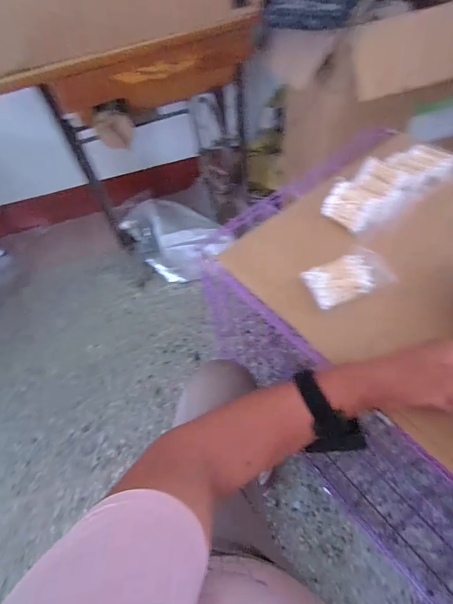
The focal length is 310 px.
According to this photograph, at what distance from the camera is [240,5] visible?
0.683m

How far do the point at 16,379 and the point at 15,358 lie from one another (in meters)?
0.091

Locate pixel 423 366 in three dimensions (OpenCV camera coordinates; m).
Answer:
(0.189, 0.062, 0.298)

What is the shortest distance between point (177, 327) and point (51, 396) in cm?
44.9

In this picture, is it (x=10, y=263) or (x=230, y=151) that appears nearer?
(x=230, y=151)

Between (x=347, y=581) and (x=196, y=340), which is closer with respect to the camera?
(x=347, y=581)

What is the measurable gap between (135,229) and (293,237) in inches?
33.16

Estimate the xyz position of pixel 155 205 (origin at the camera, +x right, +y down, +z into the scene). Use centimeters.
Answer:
(-28.7, -39.1, 126.7)

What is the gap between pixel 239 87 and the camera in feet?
3.011

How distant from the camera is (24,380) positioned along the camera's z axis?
102.0cm

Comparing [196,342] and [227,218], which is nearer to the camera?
[196,342]

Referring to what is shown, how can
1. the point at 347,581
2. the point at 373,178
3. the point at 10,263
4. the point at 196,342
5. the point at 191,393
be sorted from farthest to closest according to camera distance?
the point at 10,263 → the point at 196,342 → the point at 191,393 → the point at 347,581 → the point at 373,178

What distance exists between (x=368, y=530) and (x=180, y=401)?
0.582 metres

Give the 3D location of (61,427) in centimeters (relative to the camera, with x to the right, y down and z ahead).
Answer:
(-49.5, 37.4, 93.4)

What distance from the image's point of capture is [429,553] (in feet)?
2.314

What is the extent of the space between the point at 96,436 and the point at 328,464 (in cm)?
66.6

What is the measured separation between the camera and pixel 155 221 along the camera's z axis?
48.51 inches

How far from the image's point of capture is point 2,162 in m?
1.265

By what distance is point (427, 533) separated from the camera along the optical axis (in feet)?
2.376

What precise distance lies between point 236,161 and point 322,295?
88.4 cm

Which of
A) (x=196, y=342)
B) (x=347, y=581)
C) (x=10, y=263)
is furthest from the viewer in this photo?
(x=10, y=263)

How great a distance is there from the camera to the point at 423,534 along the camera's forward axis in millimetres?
726

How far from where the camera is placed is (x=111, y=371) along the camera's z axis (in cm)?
103.7
